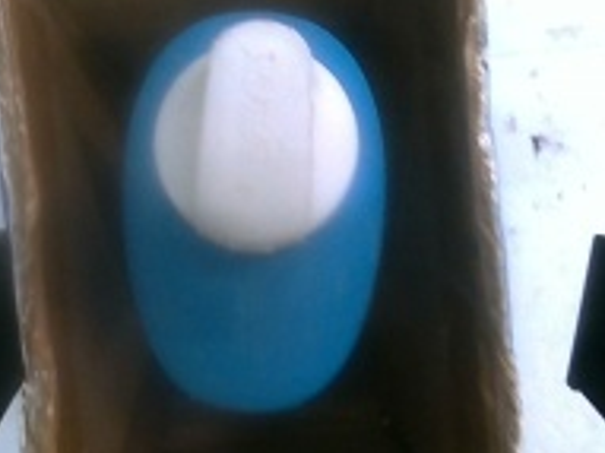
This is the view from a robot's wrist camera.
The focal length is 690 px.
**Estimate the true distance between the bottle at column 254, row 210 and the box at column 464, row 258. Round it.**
about 6 cm

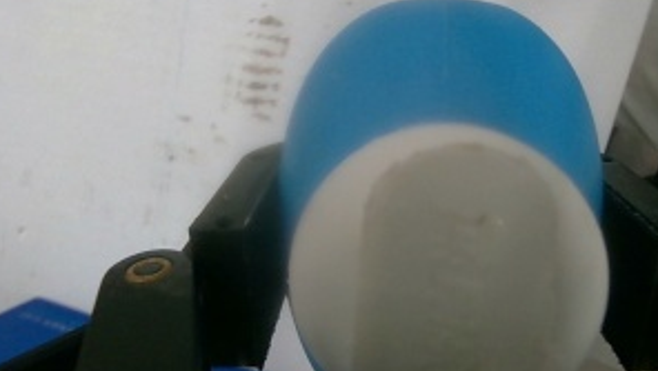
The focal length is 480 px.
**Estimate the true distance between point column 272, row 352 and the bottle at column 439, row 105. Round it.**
about 34 cm

